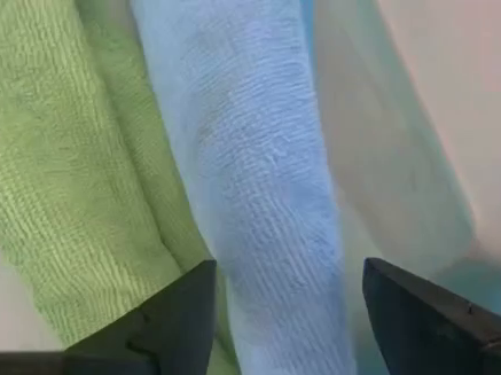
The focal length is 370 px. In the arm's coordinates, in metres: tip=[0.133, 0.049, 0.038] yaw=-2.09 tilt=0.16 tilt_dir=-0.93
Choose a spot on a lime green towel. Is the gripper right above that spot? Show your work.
Lime green towel: at (13, 149)
Going straight down, the gripper lands at: (286, 265)
Offset right in the image: about -0.087 m
Offset up in the image: about 0.035 m
Image right, in the arm's axes = (cos(yaw), sin(yaw)) = (cos(-2.09), sin(-2.09)) = (-0.496, -0.868)
Image up, in the arm's axes = (-sin(yaw), cos(yaw)) = (0.868, -0.496)
Move = offset right * image right + offset up * image up = -0.087 * (-0.496, -0.868) + 0.035 * (0.868, -0.496) = (0.074, 0.058) m
Target = tip + move = (0.133, 0.049) + (0.074, 0.058) = (0.207, 0.107) m
Length of the move = sqrt(0.074^2 + 0.058^2) = 0.094 m
Lined up (within 0.02 m)? 0.094 >= 0.02, so no
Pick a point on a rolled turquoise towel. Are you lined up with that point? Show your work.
Rolled turquoise towel: at (255, 172)
Going straight down, the gripper lands at: (286, 265)
Offset right in the image: about -0.010 m
Offset up in the image: about 0.028 m
Image right, in the arm's axes = (cos(yaw), sin(yaw)) = (cos(-2.09), sin(-2.09)) = (-0.496, -0.868)
Image up, in the arm's axes = (-sin(yaw), cos(yaw)) = (0.868, -0.496)
Move = offset right * image right + offset up * image up = -0.010 * (-0.496, -0.868) + 0.028 * (0.868, -0.496) = (0.029, -0.005) m
Target = tip + move = (0.133, 0.049) + (0.029, -0.005) = (0.162, 0.044) m
Length of the move = sqrt(0.029^2 + (-0.005)^2) = 0.029 m
Lined up (within 0.02 m)? 0.029 >= 0.02, so no
